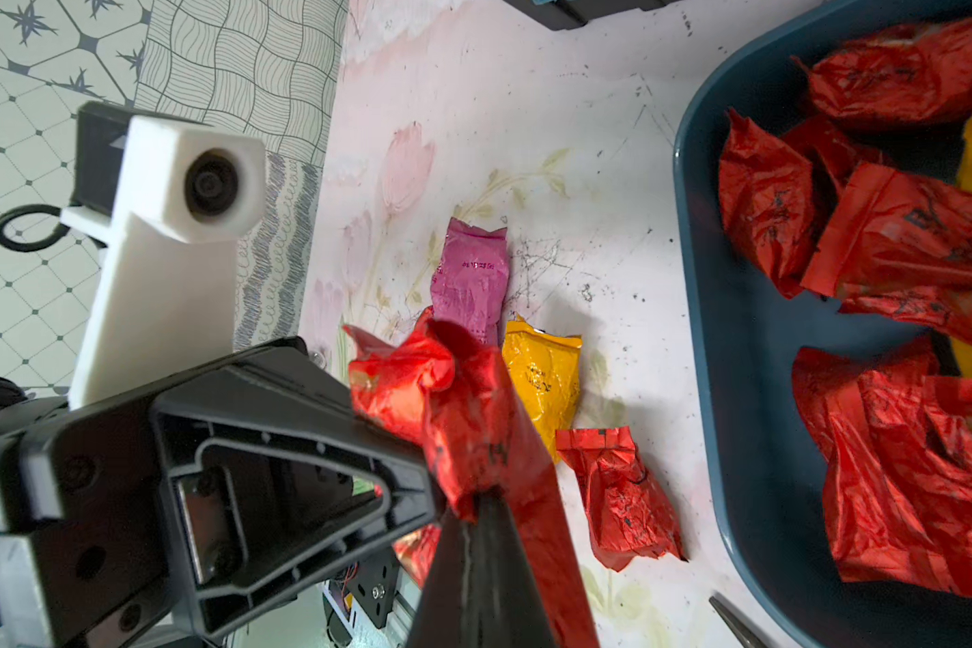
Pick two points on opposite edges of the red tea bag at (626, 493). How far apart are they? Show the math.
Real size: about 4.5 cm
Edges: (585, 508), (656, 483)
Apparent size = sqrt((656 - 585)^2 + (508 - 483)^2) = 75 px
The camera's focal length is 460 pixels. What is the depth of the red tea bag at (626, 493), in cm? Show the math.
Depth = focal length * real size / apparent size = 460 * 4.5 / 75 = 27.6 cm
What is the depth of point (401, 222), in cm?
55.4
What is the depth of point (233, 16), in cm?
69.1
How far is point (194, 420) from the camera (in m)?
0.128
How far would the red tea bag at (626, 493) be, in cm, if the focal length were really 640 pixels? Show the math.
Depth = focal length * real size / apparent size = 640 * 4.5 / 75 = 38.4 cm
